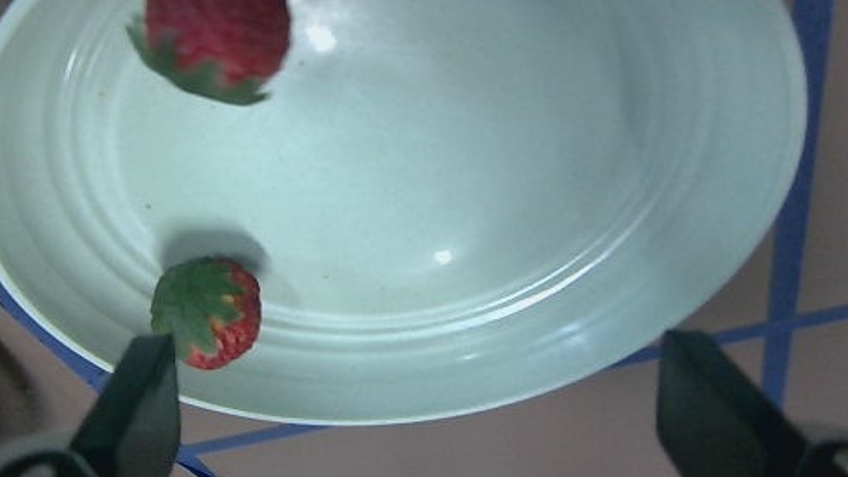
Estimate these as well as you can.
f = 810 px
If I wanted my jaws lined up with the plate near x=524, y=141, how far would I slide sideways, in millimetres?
right: 30 mm

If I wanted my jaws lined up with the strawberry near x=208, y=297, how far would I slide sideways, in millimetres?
left: 54 mm

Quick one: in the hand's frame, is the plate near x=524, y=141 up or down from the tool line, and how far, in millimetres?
up: 30 mm

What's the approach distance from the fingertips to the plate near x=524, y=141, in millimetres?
about 57 mm

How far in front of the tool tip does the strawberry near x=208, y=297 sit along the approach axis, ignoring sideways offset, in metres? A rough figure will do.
about 0.06 m

